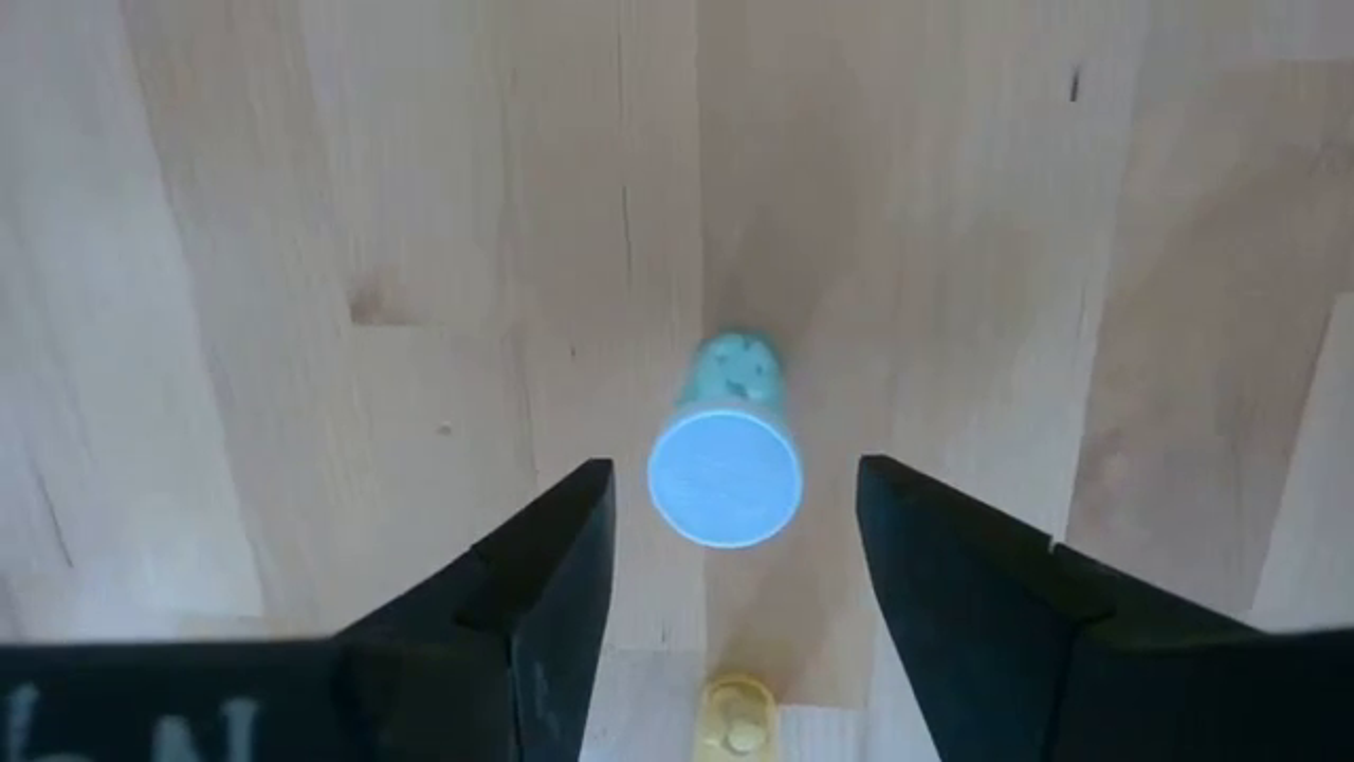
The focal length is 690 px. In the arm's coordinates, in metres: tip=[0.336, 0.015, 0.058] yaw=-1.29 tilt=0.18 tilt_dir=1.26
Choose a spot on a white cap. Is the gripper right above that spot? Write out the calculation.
White cap: pixel (722, 475)
Spot straight below the gripper: (741, 480)
Gap right in the image ≈ -0.003 m
Gap up in the image ≈ 0.001 m
Image right, in the arm's axes = (cos(yaw), sin(yaw)) = (cos(-1.29), sin(-1.29)) = (0.277, -0.961)
Image up, in the arm's axes = (-sin(yaw), cos(yaw)) = (0.961, 0.277)
Move = gap right × image right + gap up × image up = -0.003 × (0.277, -0.961) + 0.001 × (0.961, 0.277) = (0.000, 0.003) m
Goal = tip + move = (0.336, 0.015) + (0.000, 0.003) = (0.336, 0.018) m
Length of the move = √(0.000² + 0.003²) = 0.003 m
Lined up (within 0.02 m)? 0.003 < 0.02, so yes
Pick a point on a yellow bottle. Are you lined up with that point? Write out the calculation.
Yellow bottle: pixel (737, 718)
Spot straight below the gripper: (741, 480)
Gap right in the image ≈ -0.002 m
Gap up in the image ≈ -0.096 m
Image right, in the arm's axes = (cos(yaw), sin(yaw)) = (cos(-1.29), sin(-1.29)) = (0.277, -0.961)
Image up, in the arm's axes = (-sin(yaw), cos(yaw)) = (0.961, 0.277)
Move = gap right × image right + gap up × image up = -0.002 × (0.277, -0.961) + (-0.096) × (0.961, 0.277) = (-0.093, -0.025) m
Goal = tip + move = (0.336, 0.015) + (-0.093, -0.025) = (0.243, -0.010) m
Length of the move = √((-0.093)² + (-0.025)²) = 0.096 m
Lined up (within 0.02 m)? 0.096 ≥ 0.02, so no
